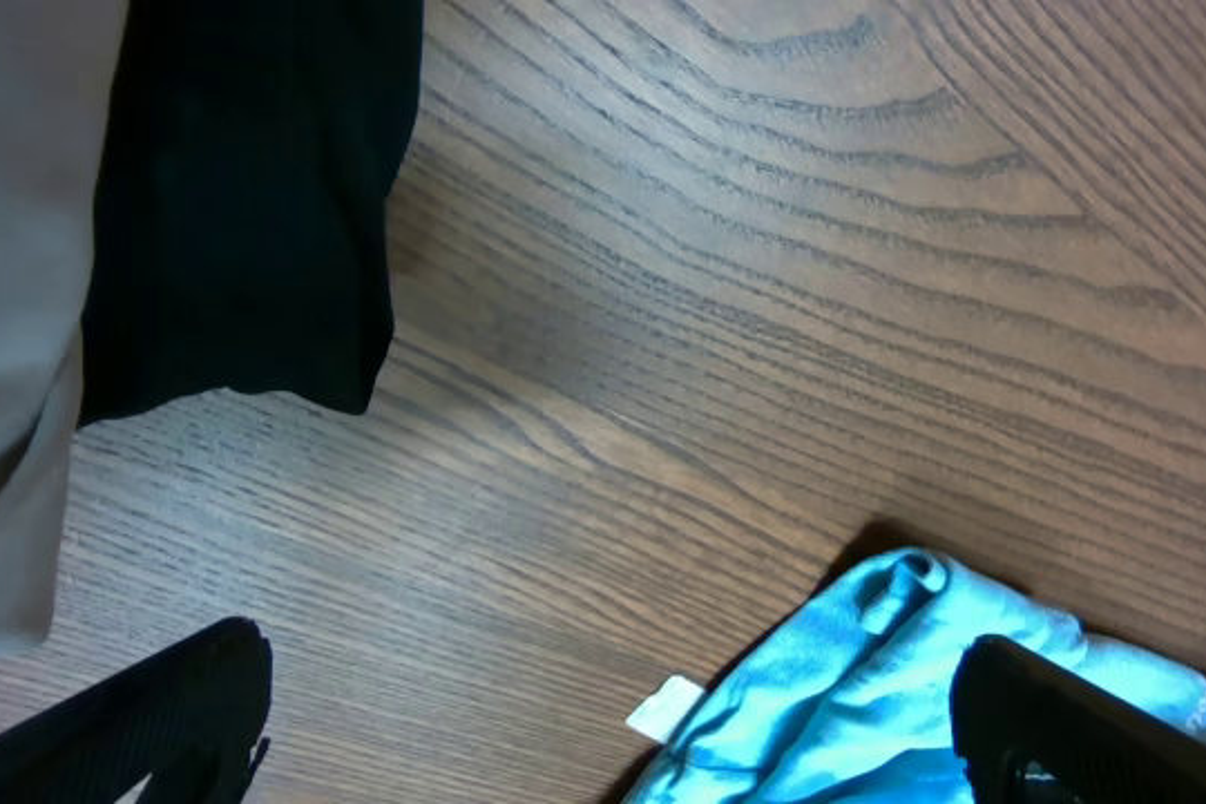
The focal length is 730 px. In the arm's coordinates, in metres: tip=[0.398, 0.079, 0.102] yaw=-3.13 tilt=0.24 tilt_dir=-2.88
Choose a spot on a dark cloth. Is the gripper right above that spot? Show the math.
Dark cloth: pixel (264, 85)
Where the gripper would land: (518, 372)
Offset right in the picture ≈ -0.040 m
Offset up in the picture ≈ 0.069 m
Picture right, in the arm's axes = (cos(yaw), sin(yaw)) = (cos(-3.13), sin(-3.13)) = (-1.000, -0.012)
Picture up, in the arm's axes = (-sin(yaw), cos(yaw)) = (0.012, -1.000)
Move = offset right × picture right + offset up × picture up = -0.040 × (-1.000, -0.012) + 0.069 × (0.012, -1.000) = (0.041, -0.069) m
Goal = tip + move = (0.398, 0.079) + (0.041, -0.069) = (0.439, 0.010) m
Length of the move = √(0.041² + (-0.069)²) = 0.080 m
Lined up (within 0.02 m)? 0.080 ≥ 0.02, so no
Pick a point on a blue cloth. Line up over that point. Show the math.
Blue cloth: pixel (820, 726)
Where the gripper would land: (518, 372)
Offset right in the picture ≈ 0.097 m
Offset up in the picture ≈ -0.133 m
Picture right, in the arm's axes = (cos(yaw), sin(yaw)) = (cos(-3.13), sin(-3.13)) = (-1.000, -0.012)
Picture up, in the arm's axes = (-sin(yaw), cos(yaw)) = (0.012, -1.000)
Move = offset right × picture right + offset up × picture up = 0.097 × (-1.000, -0.012) + (-0.133) × (0.012, -1.000) = (-0.099, 0.132) m
Goal = tip + move = (0.398, 0.079) + (-0.099, 0.132) = (0.299, 0.211) m
Length of the move = √((-0.099)² + 0.132²) = 0.165 m
Lined up already (within 0.02 m)? 0.165 ≥ 0.02, so no
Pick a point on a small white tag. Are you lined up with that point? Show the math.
Small white tag: pixel (655, 718)
Where the gripper would land: (518, 372)
Offset right in the picture ≈ 0.042 m
Offset up in the picture ≈ -0.134 m
Picture right, in the arm's axes = (cos(yaw), sin(yaw)) = (cos(-3.13), sin(-3.13)) = (-1.000, -0.012)
Picture up, in the arm's axes = (-sin(yaw), cos(yaw)) = (0.012, -1.000)
Move = offset right × picture right + offset up × picture up = 0.042 × (-1.000, -0.012) + (-0.134) × (0.012, -1.000) = (-0.044, 0.133) m
Goal = tip + move = (0.398, 0.079) + (-0.044, 0.133) = (0.354, 0.212) m
Length of the move = √((-0.044)² + 0.133²) = 0.140 m
Lined up (within 0.02 m)? 0.140 ≥ 0.02, so no
